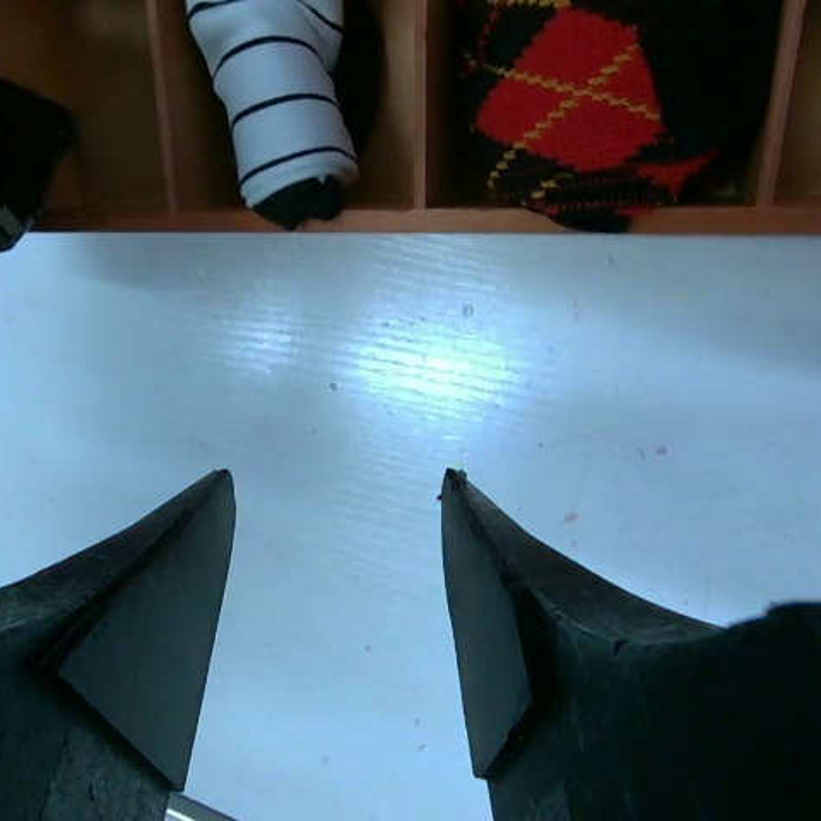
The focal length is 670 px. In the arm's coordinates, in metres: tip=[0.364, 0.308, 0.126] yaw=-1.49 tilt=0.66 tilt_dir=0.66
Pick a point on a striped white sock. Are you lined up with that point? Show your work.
Striped white sock: at (283, 103)
Going straight down, the gripper lands at: (466, 366)
Gap right in the image ≈ -0.039 m
Gap up in the image ≈ 0.084 m
Image right, in the arm's axes = (cos(yaw), sin(yaw)) = (cos(-1.49), sin(-1.49)) = (0.081, -0.997)
Image up, in the arm's axes = (-sin(yaw), cos(yaw)) = (0.997, 0.081)
Move = gap right × image right + gap up × image up = -0.039 × (0.081, -0.997) + 0.084 × (0.997, 0.081) = (0.081, 0.046) m
Goal = tip + move = (0.364, 0.308) + (0.081, 0.046) = (0.445, 0.354) m
Distance to move = √(0.081² + 0.046²) = 0.093 m
Lined up (within 0.02 m)? 0.093 ≥ 0.02, so no
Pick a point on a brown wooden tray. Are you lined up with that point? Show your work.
Brown wooden tray: at (397, 218)
Going straight down, the gripper lands at: (466, 366)
Gap right in the image ≈ -0.010 m
Gap up in the image ≈ 0.055 m
Image right, in the arm's axes = (cos(yaw), sin(yaw)) = (cos(-1.49), sin(-1.49)) = (0.081, -0.997)
Image up, in the arm's axes = (-sin(yaw), cos(yaw)) = (0.997, 0.081)
Move = gap right × image right + gap up × image up = -0.010 × (0.081, -0.997) + 0.055 × (0.997, 0.081) = (0.054, 0.014) m
Goal = tip + move = (0.364, 0.308) + (0.054, 0.014) = (0.418, 0.322) m
Distance to move = √(0.054² + 0.014²) = 0.056 m
Lined up (within 0.02 m)? 0.056 ≥ 0.02, so no
